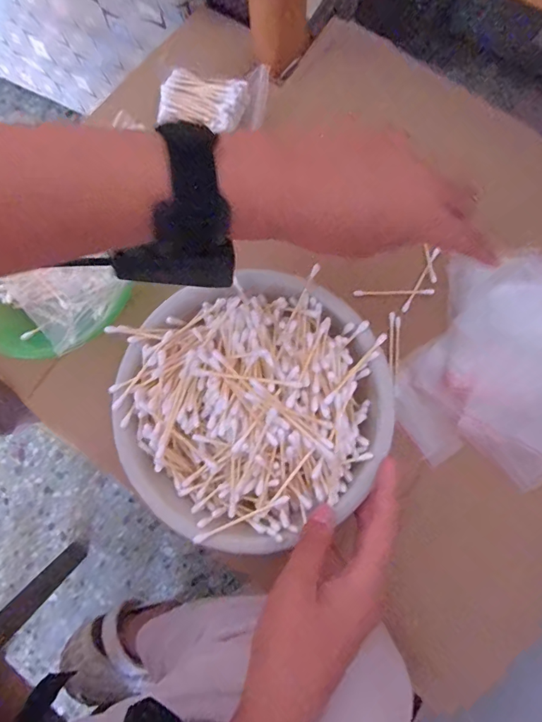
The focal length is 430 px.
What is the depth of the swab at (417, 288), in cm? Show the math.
Endpoints: (431, 248), (405, 313)
True size: about 6.2 cm
Apparent size = sqrt((431 - 405)^2 + (313 - 248)^2) = 70 px
Depth = focal length * true size / apparent size = 430 * 6.2 / 70 = 38.1 cm
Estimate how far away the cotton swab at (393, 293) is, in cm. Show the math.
Endpoints: (352, 294), (435, 292)
True size: about 7.3 cm
Apparent size = sqrt((435 - 352)^2 + (294 - 292)^2) = 83 px
Depth = focal length * true size / apparent size = 430 * 7.3 / 83 = 37.8 cm
